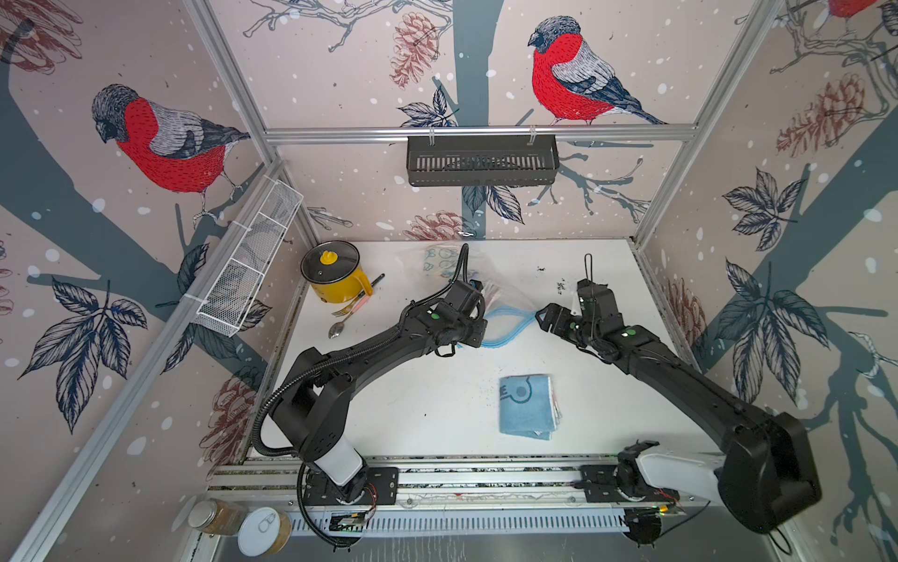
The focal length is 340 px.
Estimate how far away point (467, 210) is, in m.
1.19
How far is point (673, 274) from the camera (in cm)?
106.2
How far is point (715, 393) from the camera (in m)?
0.47
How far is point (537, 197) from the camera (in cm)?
114.9
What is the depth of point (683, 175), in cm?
102.7
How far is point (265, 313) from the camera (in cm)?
98.3
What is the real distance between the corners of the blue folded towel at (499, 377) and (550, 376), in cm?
12.9
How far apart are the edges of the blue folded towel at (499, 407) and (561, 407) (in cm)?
15.4
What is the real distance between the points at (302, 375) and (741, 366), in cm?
95.0
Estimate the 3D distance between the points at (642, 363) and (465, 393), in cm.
46.7
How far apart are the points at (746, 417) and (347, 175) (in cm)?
108.3
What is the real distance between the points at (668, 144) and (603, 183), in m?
0.20
